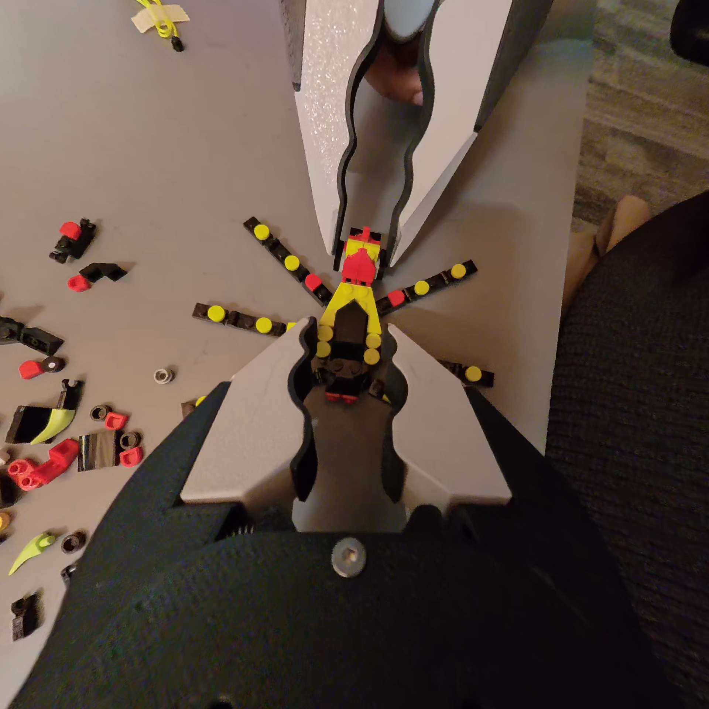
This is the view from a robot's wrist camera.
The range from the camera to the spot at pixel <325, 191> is 13.3 cm.
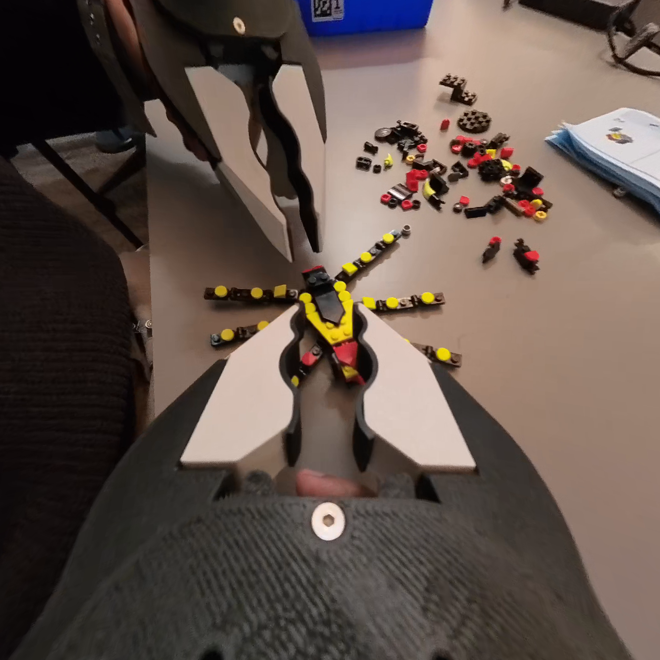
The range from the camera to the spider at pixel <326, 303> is 17.5 cm.
